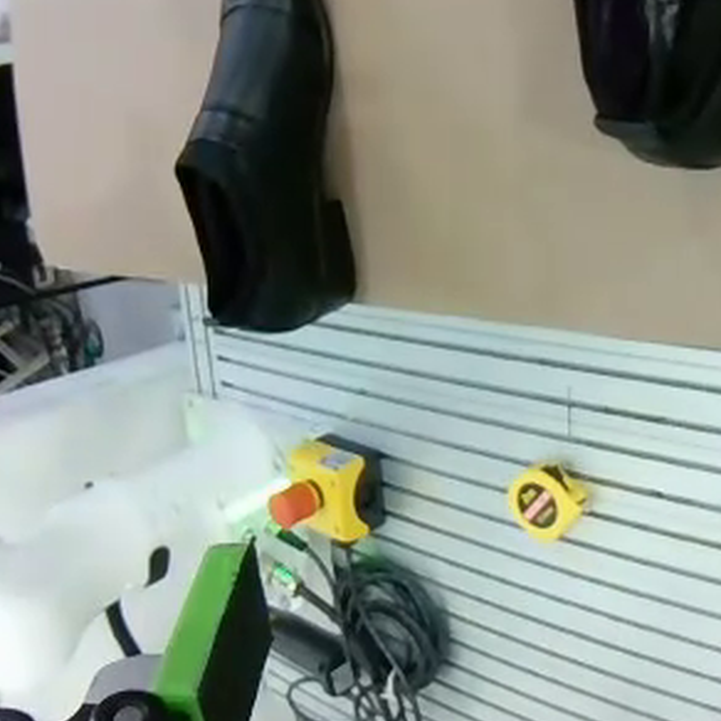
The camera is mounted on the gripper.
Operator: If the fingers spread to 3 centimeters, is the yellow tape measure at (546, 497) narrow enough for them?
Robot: No.
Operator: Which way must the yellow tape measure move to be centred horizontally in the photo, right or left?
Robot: Left.
